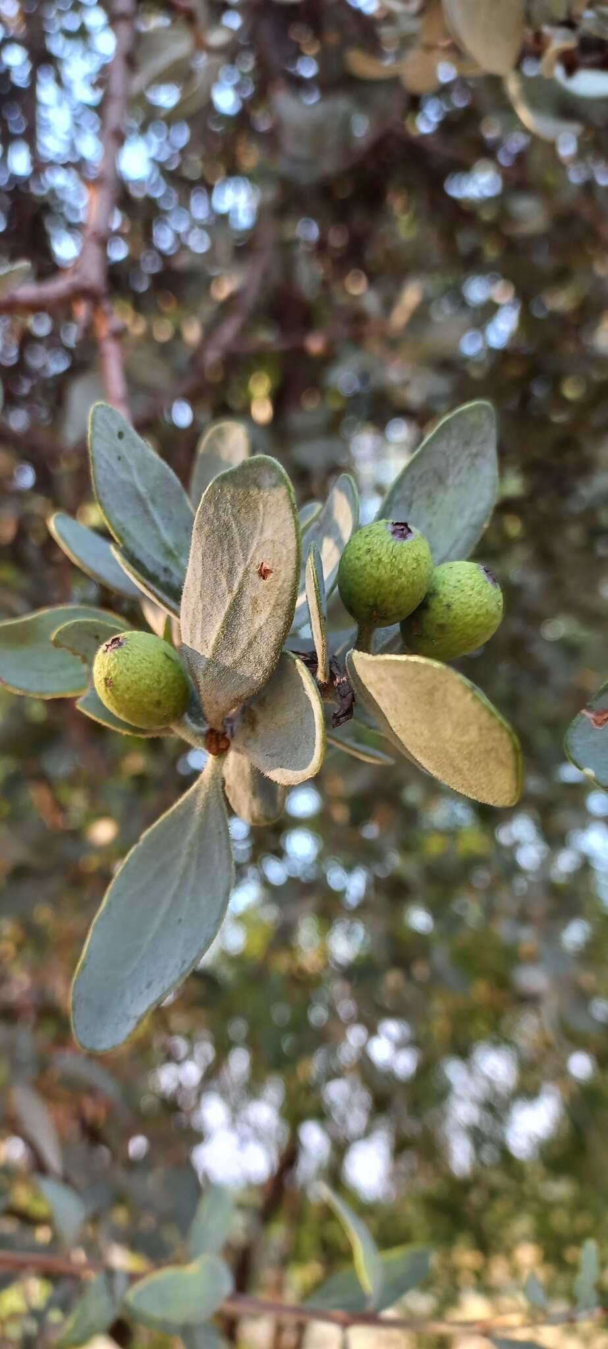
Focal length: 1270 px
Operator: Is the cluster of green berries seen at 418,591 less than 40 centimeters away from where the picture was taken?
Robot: Yes.
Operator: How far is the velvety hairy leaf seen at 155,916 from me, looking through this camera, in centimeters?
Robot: Close to 21.7 centimeters.
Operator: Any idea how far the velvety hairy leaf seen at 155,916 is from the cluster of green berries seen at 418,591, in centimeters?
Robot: About 7.1 centimeters apart.
